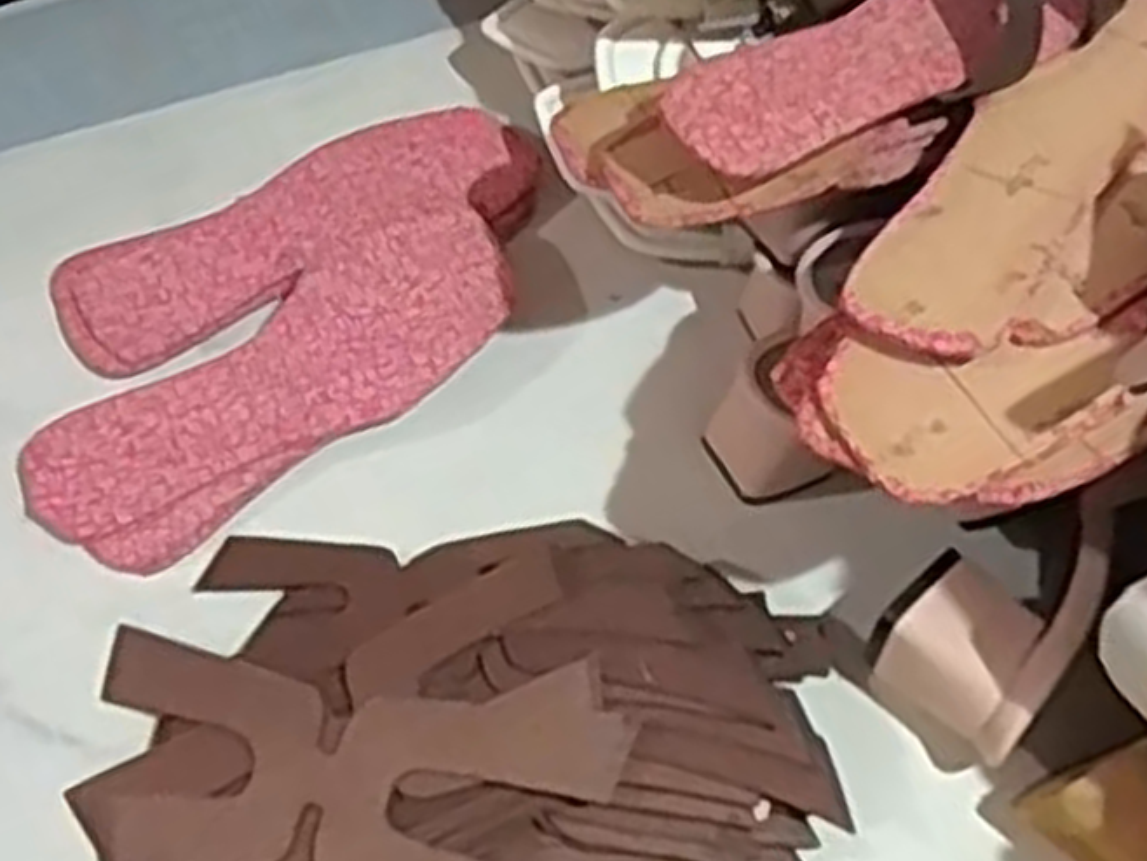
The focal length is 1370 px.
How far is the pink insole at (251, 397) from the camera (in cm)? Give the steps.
Edge pixels: (45, 530), (503, 250)
Physical span ≈ 24.7 cm
Apparent span = √((503 - 45)² + (530 - 250)²) = 537 px
Distance = focal length × physical span / apparent span = 1370 × 24.7 / 537 = 63.0 cm
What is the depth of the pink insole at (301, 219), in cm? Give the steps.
Edge pixels: (59, 327), (540, 151)
Physical span ≈ 25.8 cm
Apparent span = √((540 - 59)² + (327 - 151)²) = 512 px
Distance = focal length × physical span / apparent span = 1370 × 25.8 / 512 = 69.0 cm
